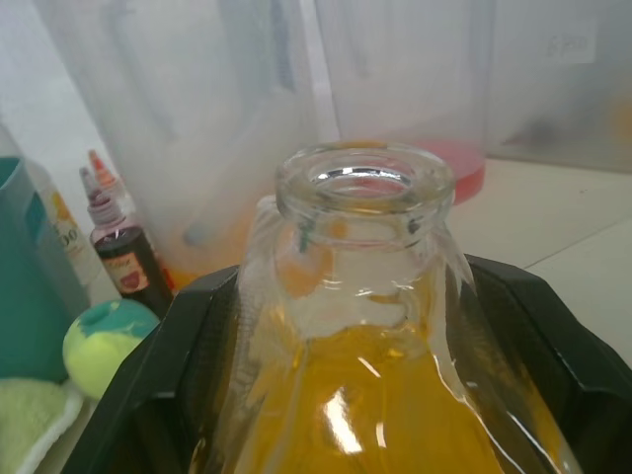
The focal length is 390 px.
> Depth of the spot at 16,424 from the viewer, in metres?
0.224
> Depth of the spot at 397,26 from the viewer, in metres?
0.340
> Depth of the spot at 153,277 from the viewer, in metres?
0.326
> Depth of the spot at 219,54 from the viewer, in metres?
0.229
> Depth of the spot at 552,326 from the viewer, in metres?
0.063
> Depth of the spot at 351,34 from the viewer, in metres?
0.361
